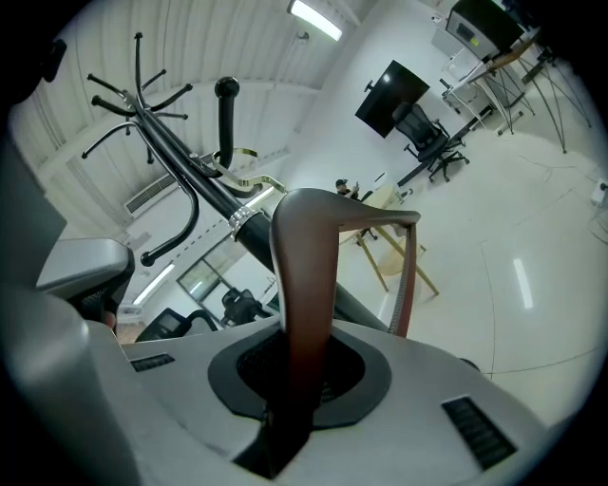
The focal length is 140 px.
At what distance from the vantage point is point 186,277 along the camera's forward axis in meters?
3.915

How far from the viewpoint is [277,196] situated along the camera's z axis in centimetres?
612.3

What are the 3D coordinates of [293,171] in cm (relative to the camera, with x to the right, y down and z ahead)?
(-30.0, -264.4, 506.9)

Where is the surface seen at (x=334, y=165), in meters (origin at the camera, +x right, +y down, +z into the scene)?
(1.027, -2.321, 4.021)

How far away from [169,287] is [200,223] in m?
2.309

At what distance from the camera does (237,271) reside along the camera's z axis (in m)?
4.743

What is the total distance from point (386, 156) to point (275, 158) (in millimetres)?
3229

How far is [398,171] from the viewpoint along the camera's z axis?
3060mm

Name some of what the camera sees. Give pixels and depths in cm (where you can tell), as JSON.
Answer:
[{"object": "hanger", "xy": [304, 266]}, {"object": "stand", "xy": [205, 190], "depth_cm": 18.0}]

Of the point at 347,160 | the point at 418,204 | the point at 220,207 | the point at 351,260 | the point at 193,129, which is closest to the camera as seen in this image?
the point at 220,207

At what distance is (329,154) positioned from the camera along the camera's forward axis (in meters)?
3.882

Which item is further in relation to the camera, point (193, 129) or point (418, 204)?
point (418, 204)

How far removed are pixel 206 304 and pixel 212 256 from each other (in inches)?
64.01

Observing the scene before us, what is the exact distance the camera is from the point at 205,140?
1938mm

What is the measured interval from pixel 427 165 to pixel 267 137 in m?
4.030

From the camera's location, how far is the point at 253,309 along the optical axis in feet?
7.055

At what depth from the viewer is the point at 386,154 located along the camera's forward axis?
9.755 feet

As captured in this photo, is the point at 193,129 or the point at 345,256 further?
the point at 345,256
